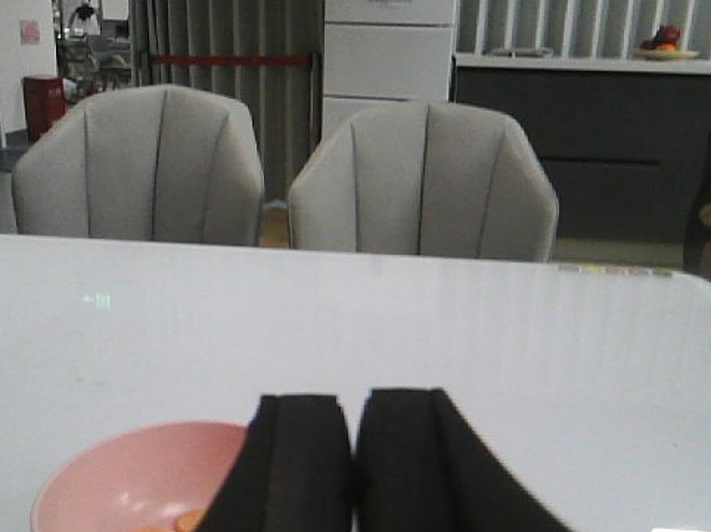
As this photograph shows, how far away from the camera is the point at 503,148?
132.6 centimetres

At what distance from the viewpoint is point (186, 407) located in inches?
21.96

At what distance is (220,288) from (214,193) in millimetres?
610

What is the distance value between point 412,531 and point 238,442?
348 mm

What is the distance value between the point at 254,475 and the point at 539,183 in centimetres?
122.8

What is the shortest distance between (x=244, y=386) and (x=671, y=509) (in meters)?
0.32

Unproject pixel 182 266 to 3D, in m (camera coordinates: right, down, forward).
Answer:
(-0.210, 0.000, 0.873)

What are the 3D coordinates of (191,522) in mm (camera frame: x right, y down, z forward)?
(-92, 143, 407)

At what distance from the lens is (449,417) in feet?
0.36

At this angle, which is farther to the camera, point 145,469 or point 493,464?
point 145,469

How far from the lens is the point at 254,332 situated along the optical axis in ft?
2.29

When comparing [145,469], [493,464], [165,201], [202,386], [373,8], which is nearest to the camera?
[493,464]

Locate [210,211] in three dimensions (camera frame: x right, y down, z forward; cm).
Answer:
(-28.1, -10.6, 139.5)

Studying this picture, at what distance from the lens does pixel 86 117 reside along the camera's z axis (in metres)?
1.42

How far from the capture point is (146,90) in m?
1.46

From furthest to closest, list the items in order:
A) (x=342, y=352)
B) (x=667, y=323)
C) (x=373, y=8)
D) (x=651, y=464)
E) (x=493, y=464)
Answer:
(x=373, y=8) → (x=667, y=323) → (x=342, y=352) → (x=651, y=464) → (x=493, y=464)

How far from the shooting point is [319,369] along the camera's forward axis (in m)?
0.63

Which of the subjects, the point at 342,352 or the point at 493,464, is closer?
the point at 493,464

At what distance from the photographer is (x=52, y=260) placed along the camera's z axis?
2.881ft

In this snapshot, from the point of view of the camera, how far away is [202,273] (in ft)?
2.80

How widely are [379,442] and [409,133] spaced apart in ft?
4.33

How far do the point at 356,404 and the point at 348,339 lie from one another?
12.1 centimetres

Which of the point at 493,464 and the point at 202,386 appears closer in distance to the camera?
the point at 493,464
